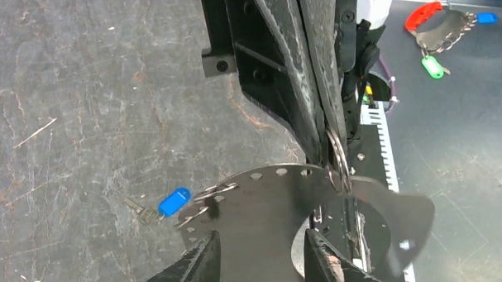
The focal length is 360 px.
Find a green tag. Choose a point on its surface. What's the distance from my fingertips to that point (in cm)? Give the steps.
Where the fingertips would meet: at (260, 236), depth ~ 14.9 cm
Green tag: at (436, 70), depth ~ 62.7 cm
Forward = object depth - fingertip depth = 62.7 - 14.9 = 47.8 cm
Right of the fingertips ~ 30.3 cm
Down from the fingertips ~ -23.3 cm
Total distance = sqrt(forward**2 + right**2 + down**2) = sqrt(47.8**2 + 30.3**2 + (-23.3)**2) = 61.2 cm
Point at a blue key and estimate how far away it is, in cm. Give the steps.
Location: (170, 205)
Edge pixels: (160, 214), (189, 189)
Span in pixels = sqrt((189 - 160)**2 + (214 - 189)**2) = 38 px
Real span ~ 4.9 cm
Depth = focal length * real span / span in pixels = 360 * 4.9 / 38 = 46.4 cm
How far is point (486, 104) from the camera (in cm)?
60.6
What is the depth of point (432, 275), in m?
0.461
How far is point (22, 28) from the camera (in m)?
0.593
